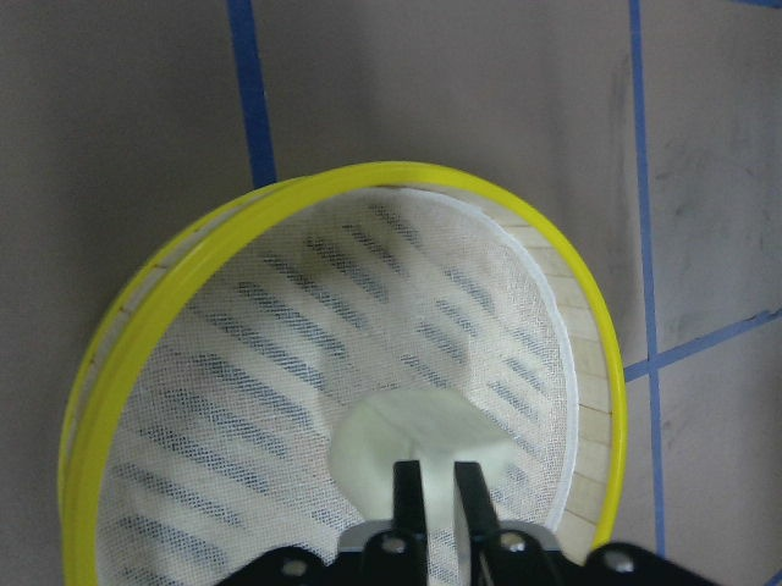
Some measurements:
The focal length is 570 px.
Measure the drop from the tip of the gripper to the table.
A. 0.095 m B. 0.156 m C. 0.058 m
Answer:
A
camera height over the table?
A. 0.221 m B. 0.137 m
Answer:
A
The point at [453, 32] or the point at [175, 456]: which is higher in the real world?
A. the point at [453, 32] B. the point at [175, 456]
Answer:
B
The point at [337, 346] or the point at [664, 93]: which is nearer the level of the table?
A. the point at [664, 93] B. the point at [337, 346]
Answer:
A
